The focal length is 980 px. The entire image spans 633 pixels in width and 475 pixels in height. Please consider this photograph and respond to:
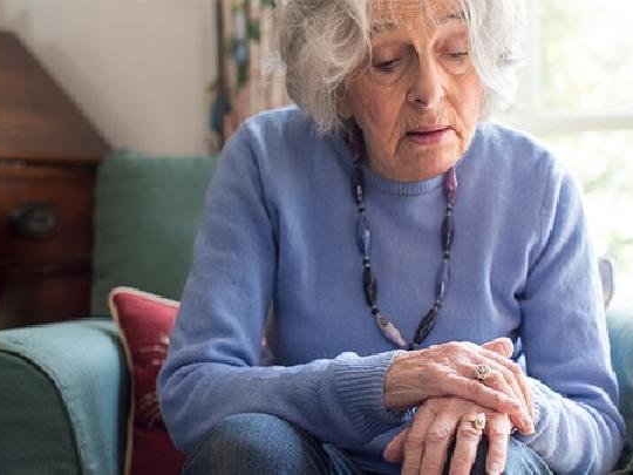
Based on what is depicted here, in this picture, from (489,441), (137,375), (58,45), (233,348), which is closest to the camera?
(489,441)

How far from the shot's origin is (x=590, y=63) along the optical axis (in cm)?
239

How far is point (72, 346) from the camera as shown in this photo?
1483mm

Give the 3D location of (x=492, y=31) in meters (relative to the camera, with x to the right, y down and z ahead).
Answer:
(0.25, -0.29, 1.37)

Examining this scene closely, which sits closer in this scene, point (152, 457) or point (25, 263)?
point (152, 457)

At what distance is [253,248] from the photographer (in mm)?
1386

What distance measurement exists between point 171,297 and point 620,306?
899 mm

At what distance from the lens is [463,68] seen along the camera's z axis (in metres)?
1.37

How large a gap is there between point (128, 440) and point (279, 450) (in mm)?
592

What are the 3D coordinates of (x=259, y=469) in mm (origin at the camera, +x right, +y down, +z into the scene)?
(-60, 246, 1040)

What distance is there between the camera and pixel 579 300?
136 cm

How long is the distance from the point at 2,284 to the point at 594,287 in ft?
4.30

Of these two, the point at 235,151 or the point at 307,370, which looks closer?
the point at 307,370

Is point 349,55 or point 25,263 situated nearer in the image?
point 349,55

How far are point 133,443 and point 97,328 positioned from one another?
0.21 m

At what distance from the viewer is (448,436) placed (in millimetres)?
1088

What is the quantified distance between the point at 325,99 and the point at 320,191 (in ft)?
0.45

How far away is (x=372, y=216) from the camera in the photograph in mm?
1445

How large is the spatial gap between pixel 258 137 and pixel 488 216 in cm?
36

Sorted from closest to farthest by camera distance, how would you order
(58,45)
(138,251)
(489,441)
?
(489,441) < (138,251) < (58,45)

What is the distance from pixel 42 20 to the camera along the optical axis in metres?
2.65

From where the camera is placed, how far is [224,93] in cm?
236

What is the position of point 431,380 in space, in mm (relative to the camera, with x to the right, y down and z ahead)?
(130, 162, 1104)
